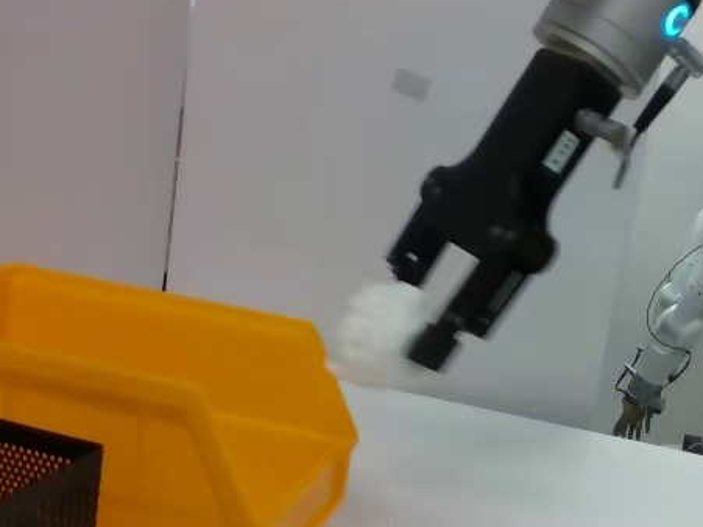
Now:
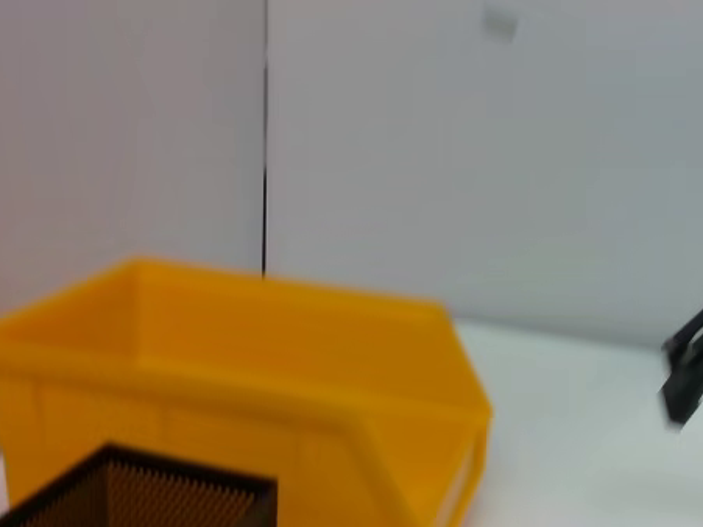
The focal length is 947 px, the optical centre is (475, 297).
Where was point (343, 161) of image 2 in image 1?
[251, 210]
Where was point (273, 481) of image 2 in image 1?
[99, 445]
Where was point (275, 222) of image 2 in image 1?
[176, 266]
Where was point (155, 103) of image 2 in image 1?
[59, 127]
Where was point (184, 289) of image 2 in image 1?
[57, 295]
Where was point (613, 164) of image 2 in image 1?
hidden
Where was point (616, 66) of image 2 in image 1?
hidden
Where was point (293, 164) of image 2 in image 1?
[200, 210]
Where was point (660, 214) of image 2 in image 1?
[554, 283]
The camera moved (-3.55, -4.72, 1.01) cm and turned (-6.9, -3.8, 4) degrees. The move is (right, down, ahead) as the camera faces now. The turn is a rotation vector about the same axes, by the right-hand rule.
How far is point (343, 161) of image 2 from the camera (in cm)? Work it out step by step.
Match in image 1: (251, 210)
Lens distortion: small
With the camera's turn undone = (251, 210) rotated by (6.9, 3.8, -4) degrees = (304, 109)
Parallax in y = 109 - 161 = -52 px
Pixels from centre = 109 - 297 = -188 px
Depth = (focal length · move down - pixels from centre · move ahead) / parallax = (947 · (-4.72) - (-188) · 1.01) / (-52) = (-4469.84 - (-189.88)) / (-52) = -4279.96 / (-52) = 82.3 cm
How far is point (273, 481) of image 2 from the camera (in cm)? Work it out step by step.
Match in image 1: (99, 445)
Lens distortion: small
With the camera's turn undone = (99, 445) rotated by (6.9, 3.8, -4) degrees = (181, 350)
Parallax in y = 350 - 481 = -131 px
Pixels from centre = 350 - 297 = 53 px
Depth = (focal length · move down - pixels from centre · move ahead) / parallax = (947 · (-4.72) - 53 · 1.01) / (-131) = (-4469.84 - 53.53) / (-131) = -4523.37 / (-131) = 34.5 cm
